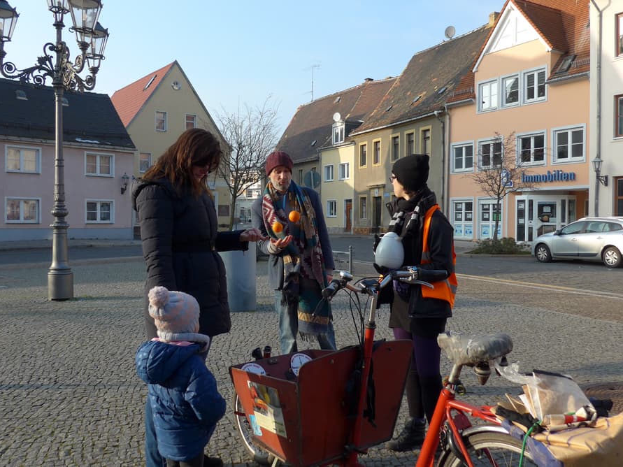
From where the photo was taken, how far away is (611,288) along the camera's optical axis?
1185cm

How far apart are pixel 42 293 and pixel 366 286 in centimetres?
980

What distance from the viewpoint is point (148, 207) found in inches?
122

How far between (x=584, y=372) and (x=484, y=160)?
85.6 feet

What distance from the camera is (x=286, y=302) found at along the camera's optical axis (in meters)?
4.20

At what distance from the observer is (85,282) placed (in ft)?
42.2

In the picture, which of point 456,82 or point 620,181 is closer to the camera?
point 620,181

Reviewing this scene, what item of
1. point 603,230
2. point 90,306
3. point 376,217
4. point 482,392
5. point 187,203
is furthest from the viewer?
point 376,217

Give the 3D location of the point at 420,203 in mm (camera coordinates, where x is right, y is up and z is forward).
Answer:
(659, 184, 3468)

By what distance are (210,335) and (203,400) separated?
732 mm

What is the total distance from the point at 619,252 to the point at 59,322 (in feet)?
49.9

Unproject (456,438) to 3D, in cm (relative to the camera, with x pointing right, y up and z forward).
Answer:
(61, -87, 242)

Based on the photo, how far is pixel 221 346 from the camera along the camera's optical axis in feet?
20.7

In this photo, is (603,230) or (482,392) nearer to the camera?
(482,392)

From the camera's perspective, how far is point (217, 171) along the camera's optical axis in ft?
12.7

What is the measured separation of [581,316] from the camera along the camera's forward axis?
8304mm

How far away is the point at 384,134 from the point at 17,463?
3708cm

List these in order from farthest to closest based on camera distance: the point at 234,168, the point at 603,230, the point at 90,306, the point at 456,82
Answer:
the point at 456,82 > the point at 234,168 > the point at 603,230 > the point at 90,306

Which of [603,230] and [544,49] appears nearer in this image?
[603,230]

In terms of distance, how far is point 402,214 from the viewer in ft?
11.5

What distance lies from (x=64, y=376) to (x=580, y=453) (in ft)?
15.2

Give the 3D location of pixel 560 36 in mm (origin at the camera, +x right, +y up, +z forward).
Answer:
(12008, 9494, 27564)

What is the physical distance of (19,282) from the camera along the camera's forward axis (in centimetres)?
1298
